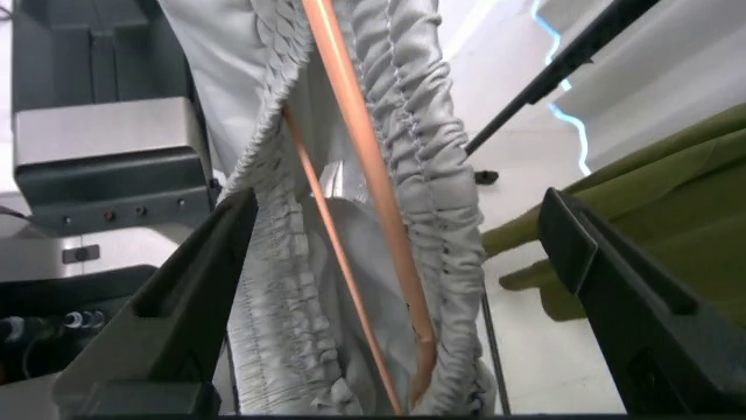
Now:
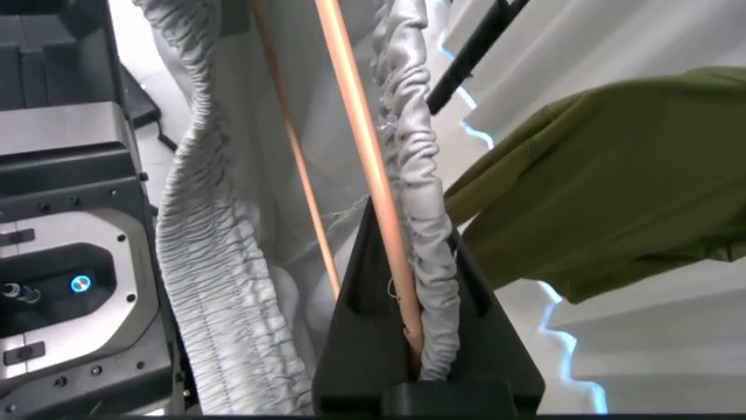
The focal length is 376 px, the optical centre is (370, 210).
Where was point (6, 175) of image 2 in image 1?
[73, 181]
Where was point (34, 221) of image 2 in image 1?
[99, 235]
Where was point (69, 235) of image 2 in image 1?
[133, 254]
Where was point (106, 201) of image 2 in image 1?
[173, 214]
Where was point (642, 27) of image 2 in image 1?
out of view
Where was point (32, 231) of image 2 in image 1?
[97, 248]
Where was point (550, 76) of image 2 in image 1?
[673, 58]
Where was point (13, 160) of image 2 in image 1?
[80, 164]
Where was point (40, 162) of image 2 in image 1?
[107, 168]
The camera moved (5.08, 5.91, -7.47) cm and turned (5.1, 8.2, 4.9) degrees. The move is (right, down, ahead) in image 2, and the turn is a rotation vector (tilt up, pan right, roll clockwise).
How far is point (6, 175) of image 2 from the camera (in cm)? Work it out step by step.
Match in image 1: (73, 181)
Lens distortion: too large to triangulate
Depth by eye ≈ 35.6 cm
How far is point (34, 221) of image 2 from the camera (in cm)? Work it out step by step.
Match in image 1: (99, 235)
Lens distortion: too large to triangulate
Depth by eye ≈ 35.0 cm
